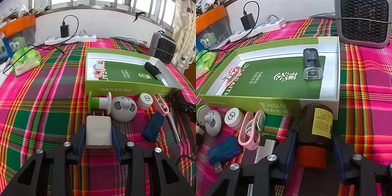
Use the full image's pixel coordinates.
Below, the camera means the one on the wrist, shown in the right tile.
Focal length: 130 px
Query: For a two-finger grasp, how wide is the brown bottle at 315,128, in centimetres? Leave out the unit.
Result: 2.8
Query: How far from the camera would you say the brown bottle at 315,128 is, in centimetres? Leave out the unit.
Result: 10.3
